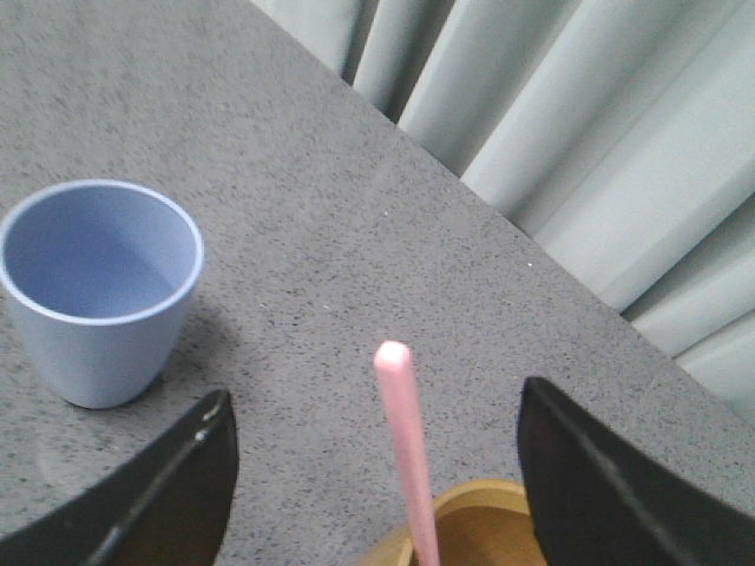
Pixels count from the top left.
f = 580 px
### To slide the blue cup away from the centre of the photo, which side of it should you push on, right or left?
right

### To drop the blue cup out of the shot soonest, which way should the camera pan, left or right?
right

